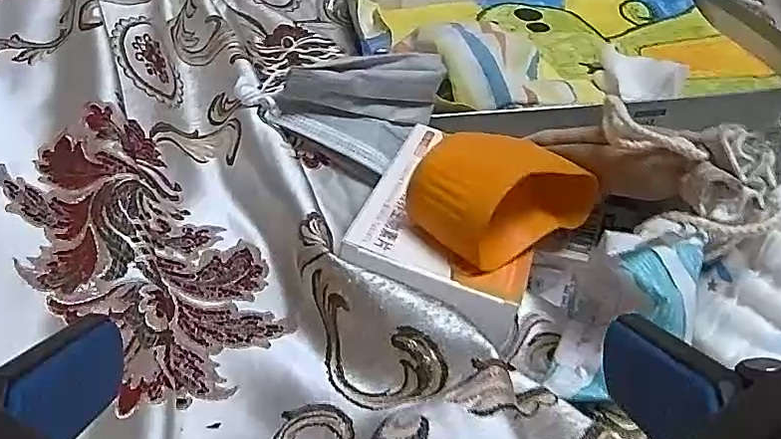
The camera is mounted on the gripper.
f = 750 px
<question>Which way must the grey cloth located at [357, 109] move to reach the grey tray located at [766, 109], left or right?</question>
<answer>right</answer>
<question>Is the grey cloth located at [357, 109] too wide for a parallel gripper with a 100 millimeters stroke? Write 1 for yes and 0 for no.</question>
<answer>0</answer>
